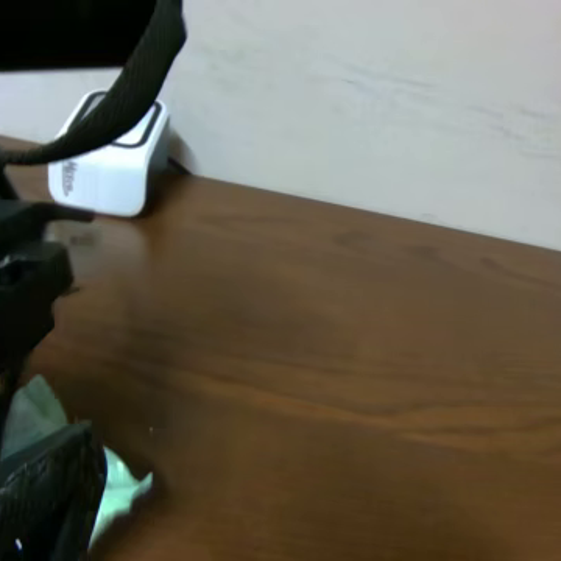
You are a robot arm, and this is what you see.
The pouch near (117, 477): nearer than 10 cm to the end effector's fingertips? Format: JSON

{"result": false}

